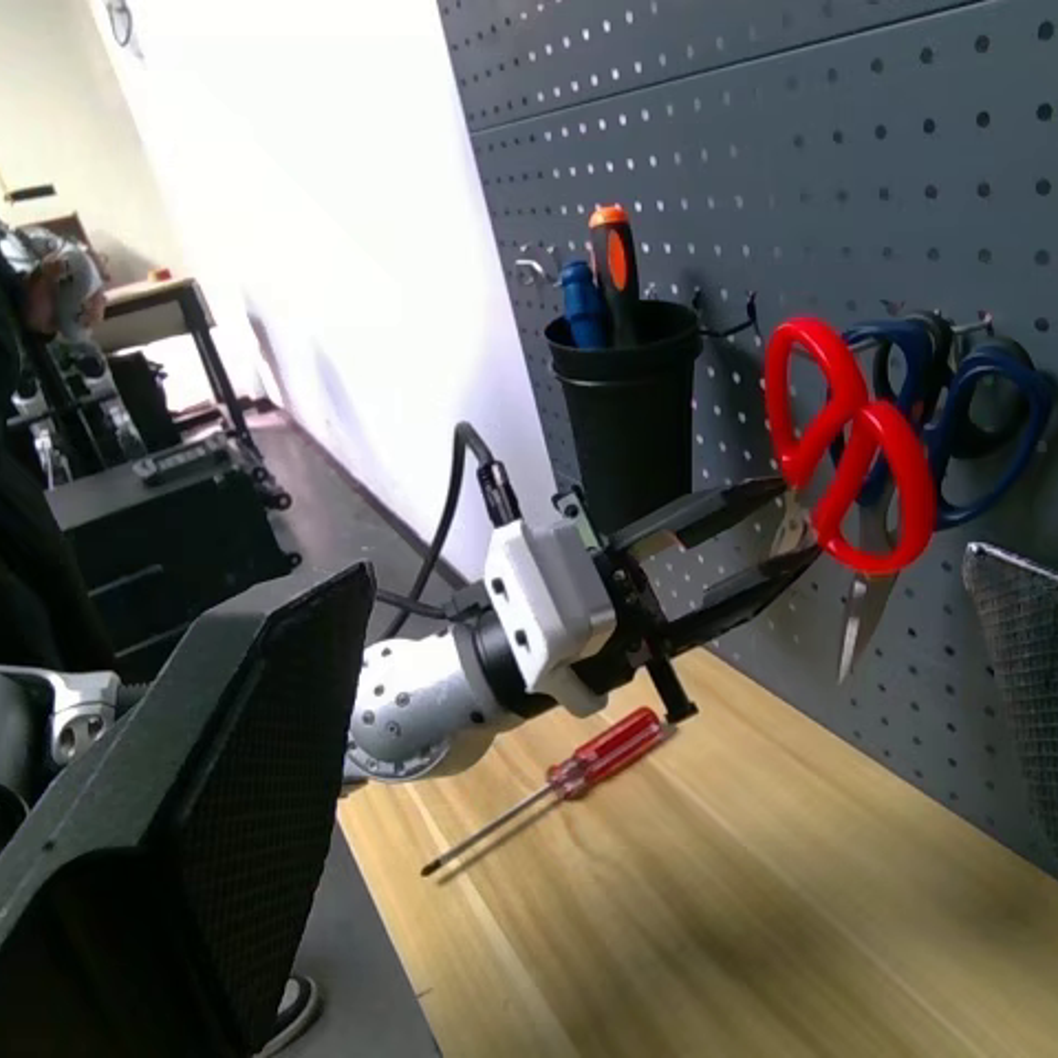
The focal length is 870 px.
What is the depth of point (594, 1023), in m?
0.419
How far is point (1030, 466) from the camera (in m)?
0.354
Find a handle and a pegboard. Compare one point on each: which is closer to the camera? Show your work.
Handle: at (613, 243), depth ~ 44.5 cm
Pegboard: at (951, 159), depth ~ 33.3 cm
Depths: 33.3 < 44.5
Answer: pegboard
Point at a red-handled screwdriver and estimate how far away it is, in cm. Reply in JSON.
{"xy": [633, 737], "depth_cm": 59.3}
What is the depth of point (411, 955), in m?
0.485
